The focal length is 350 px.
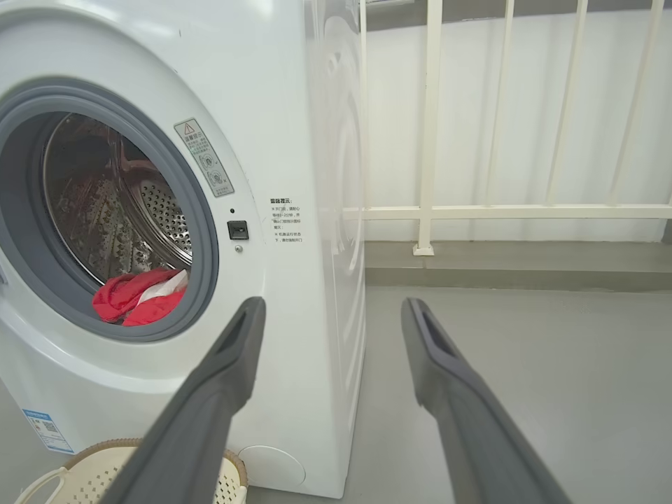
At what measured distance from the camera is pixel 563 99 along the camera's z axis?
110.4 centimetres

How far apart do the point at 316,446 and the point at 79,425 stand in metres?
0.430

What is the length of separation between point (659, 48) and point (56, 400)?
1.793 meters

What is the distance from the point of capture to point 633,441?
60.8 cm

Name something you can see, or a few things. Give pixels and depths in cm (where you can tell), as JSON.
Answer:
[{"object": "machine", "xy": [334, 305]}, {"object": "white railing", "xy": [427, 141], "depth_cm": 116.8}, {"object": "low kerb", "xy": [540, 266], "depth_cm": 115.8}]

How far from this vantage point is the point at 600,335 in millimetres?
905

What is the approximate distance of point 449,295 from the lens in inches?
45.09

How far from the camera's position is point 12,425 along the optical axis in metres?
0.700

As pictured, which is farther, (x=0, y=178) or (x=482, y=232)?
(x=482, y=232)

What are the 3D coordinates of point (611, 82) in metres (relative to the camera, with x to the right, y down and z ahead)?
(0.857, -0.527, 1.110)

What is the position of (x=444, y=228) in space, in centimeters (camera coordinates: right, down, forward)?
(42.9, -9.3, 139.5)

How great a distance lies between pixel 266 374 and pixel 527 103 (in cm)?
122.3

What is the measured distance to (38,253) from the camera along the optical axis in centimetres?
47.8

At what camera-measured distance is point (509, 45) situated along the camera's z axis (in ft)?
3.614

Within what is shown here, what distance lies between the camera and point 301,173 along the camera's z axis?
1.080 feet

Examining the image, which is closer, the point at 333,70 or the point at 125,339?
the point at 333,70

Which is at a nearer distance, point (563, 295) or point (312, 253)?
point (312, 253)

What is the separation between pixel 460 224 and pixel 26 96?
4.305ft
